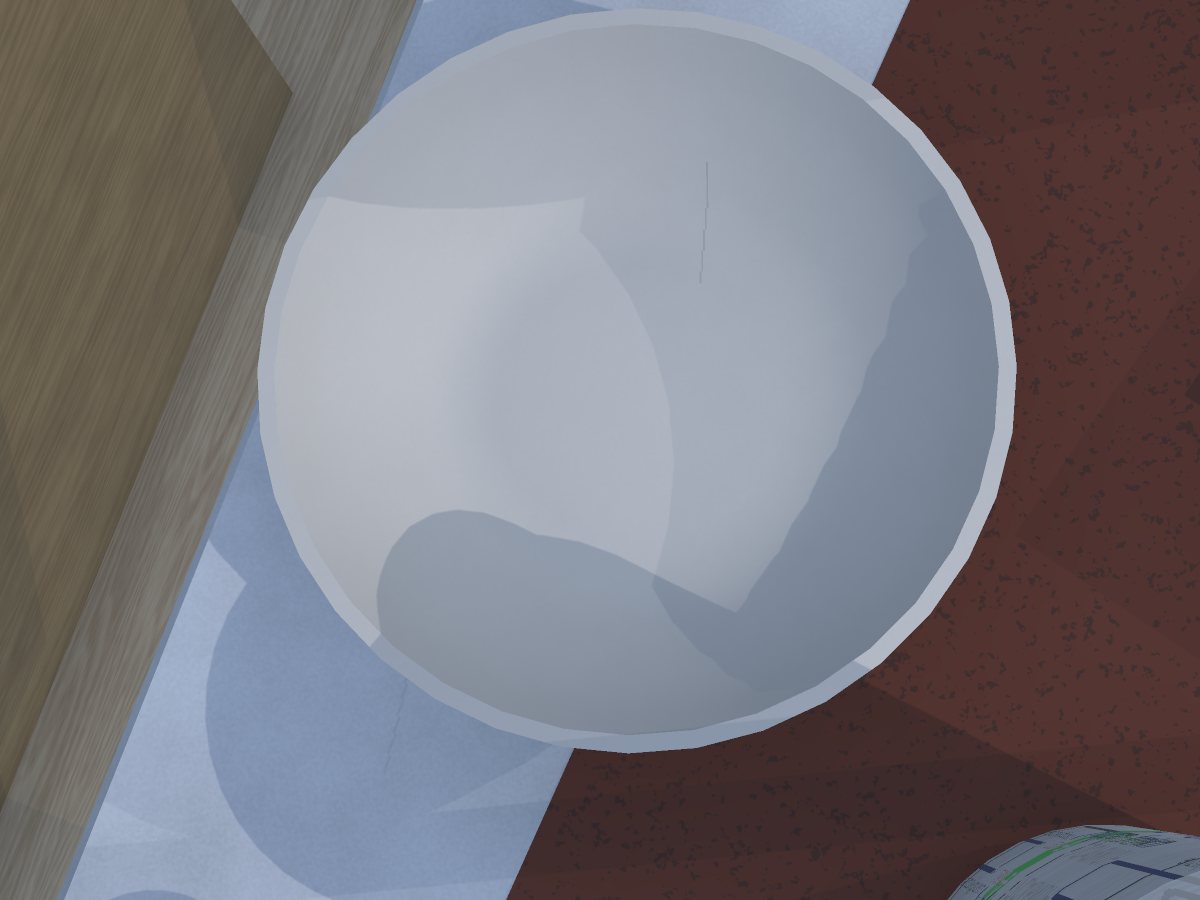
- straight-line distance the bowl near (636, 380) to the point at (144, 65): 72.6 cm
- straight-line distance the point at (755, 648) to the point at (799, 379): 5.3 cm
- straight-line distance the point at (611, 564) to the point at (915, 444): 6.0 cm
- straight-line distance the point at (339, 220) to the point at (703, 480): 8.2 cm
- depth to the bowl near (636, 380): 35.4 cm
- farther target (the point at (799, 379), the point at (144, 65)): the point at (144, 65)
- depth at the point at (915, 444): 33.7 cm
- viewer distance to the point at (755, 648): 33.2 cm
